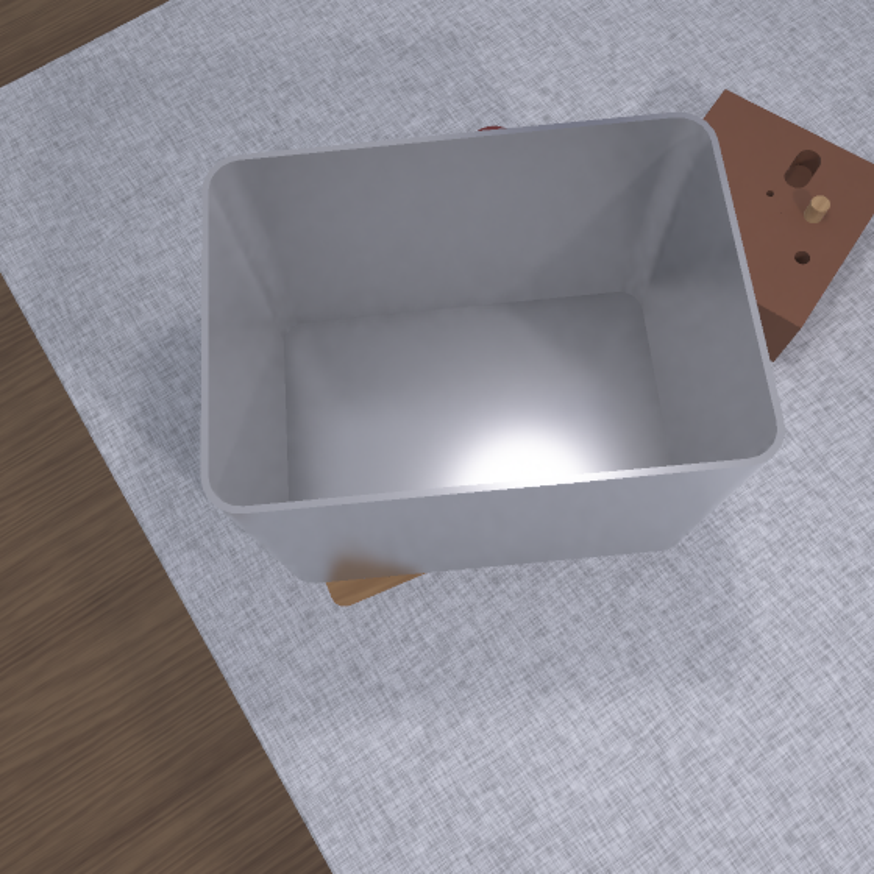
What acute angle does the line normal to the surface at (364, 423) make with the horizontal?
90 degrees

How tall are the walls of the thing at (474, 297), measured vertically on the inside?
7.6 in

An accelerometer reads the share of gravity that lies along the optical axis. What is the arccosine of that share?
19 degrees

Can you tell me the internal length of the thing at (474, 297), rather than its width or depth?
10.7 in

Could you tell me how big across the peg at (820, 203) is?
0.5 in

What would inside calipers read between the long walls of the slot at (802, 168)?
0.7 in

